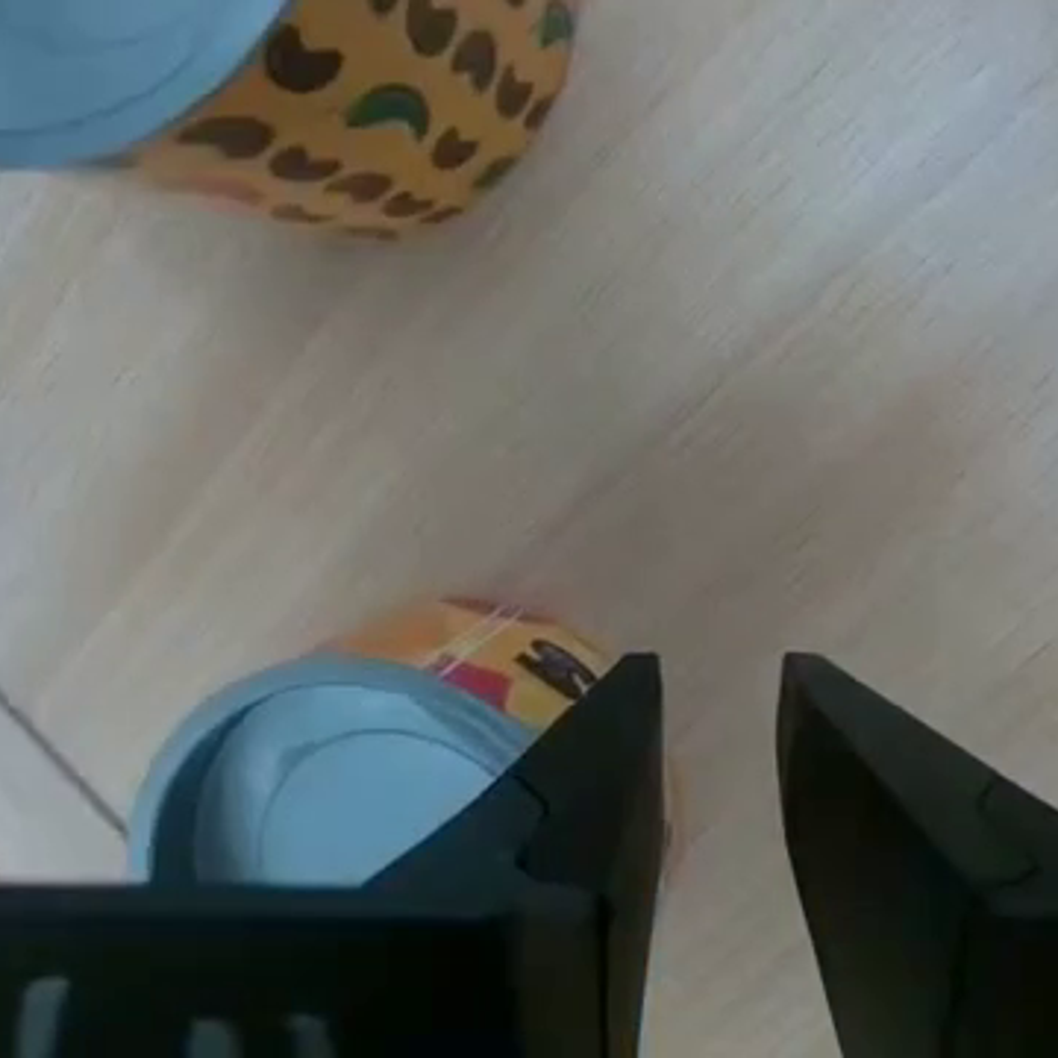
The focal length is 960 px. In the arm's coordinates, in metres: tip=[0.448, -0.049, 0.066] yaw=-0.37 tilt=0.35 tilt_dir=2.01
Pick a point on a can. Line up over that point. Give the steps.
Can: at (342, 116)
Where the gripper would land: (751, 654)
Error right in the image ≈ -0.033 m
Error up in the image ≈ 0.059 m
Image right, in the arm's axes = (cos(yaw), sin(yaw)) = (cos(-0.37), sin(-0.37)) = (0.932, -0.362)
Image up, in the arm's axes = (-sin(yaw), cos(yaw)) = (0.362, 0.932)
Move = error right × image right + error up × image up = -0.033 × (0.932, -0.362) + 0.059 × (0.362, 0.932) = (-0.009, 0.067) m
Target = tip + move = (0.448, -0.049) + (-0.009, 0.067) = (0.439, 0.018) m
Length of the move = √((-0.009)² + 0.067²) = 0.068 m
Already lined up (within 0.02 m)? 0.068 ≥ 0.02, so no
